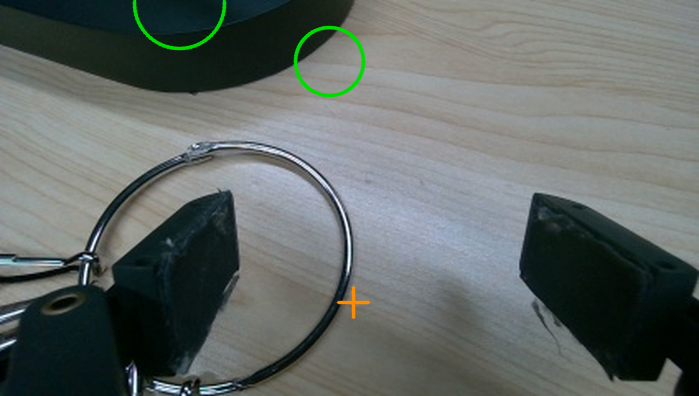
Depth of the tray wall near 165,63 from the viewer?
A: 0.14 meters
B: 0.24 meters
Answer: A
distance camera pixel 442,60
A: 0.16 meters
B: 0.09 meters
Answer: A
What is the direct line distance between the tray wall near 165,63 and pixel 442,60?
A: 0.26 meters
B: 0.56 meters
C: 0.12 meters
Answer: C
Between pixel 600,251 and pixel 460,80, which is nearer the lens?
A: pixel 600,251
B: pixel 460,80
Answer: A
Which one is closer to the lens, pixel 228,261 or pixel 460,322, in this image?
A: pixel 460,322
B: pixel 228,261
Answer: B
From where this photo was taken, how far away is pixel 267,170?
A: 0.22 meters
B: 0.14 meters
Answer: B
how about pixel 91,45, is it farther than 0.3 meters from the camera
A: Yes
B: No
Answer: B
